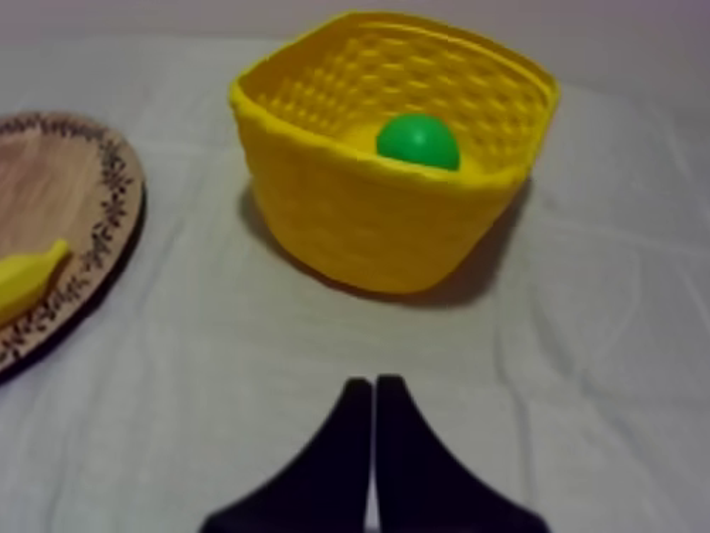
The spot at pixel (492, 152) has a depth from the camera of 0.426 m.
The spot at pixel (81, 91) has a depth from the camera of 0.479 m.
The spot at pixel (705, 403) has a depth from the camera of 0.307 m.
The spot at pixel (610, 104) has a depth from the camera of 0.577 m.
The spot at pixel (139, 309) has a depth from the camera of 0.314 m.
